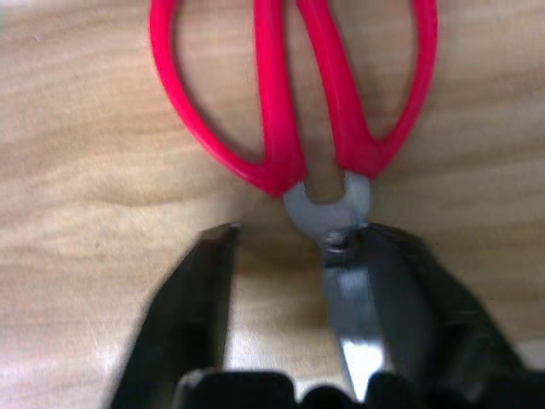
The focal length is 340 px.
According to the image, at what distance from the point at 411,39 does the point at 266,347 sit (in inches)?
4.43

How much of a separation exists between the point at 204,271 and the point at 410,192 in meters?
0.071

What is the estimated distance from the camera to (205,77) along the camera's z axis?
0.376 ft

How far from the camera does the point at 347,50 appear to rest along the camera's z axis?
11.2 cm

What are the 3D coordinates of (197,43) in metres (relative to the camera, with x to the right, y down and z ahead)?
(-0.025, -0.056, 0.115)

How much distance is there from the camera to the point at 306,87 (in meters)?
0.112

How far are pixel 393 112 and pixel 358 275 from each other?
5.5cm

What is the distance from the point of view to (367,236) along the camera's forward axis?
10.0 centimetres

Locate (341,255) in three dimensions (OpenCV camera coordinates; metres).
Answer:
(0.022, 0.016, 0.108)

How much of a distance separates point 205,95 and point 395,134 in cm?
6.4

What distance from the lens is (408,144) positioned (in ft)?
0.361

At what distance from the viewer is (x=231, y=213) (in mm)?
113

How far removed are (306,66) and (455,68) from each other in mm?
50

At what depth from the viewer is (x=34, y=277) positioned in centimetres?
11.9

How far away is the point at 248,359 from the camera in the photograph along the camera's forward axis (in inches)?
4.28

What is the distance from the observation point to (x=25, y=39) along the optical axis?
12.0 cm

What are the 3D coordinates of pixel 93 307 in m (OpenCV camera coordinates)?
(-0.063, 0.036, 0.118)

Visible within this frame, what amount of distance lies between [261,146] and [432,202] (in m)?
0.059
